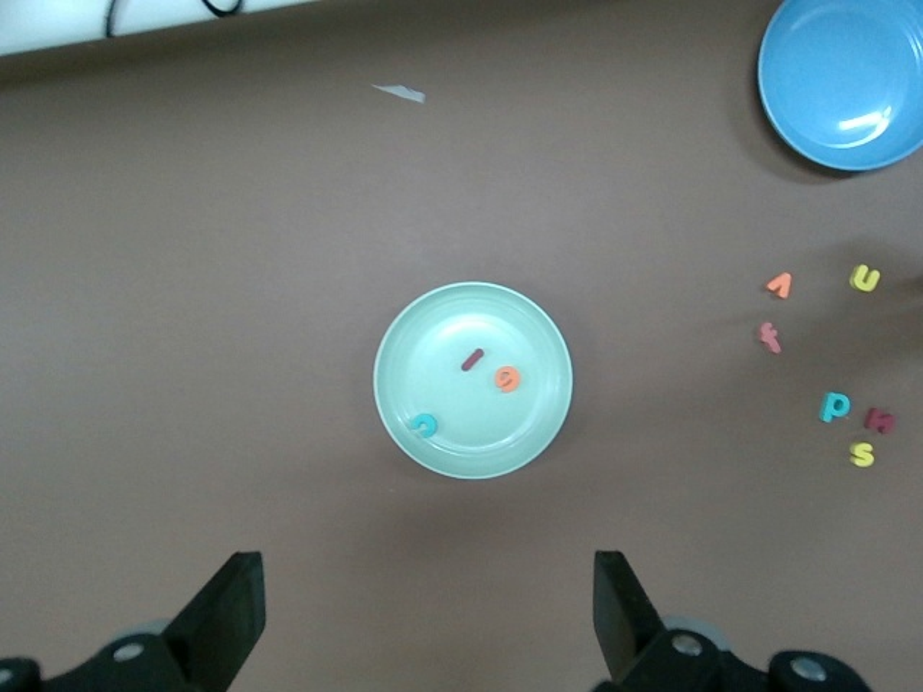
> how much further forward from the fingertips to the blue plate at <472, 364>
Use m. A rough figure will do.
0.41
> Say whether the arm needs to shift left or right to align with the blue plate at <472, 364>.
right
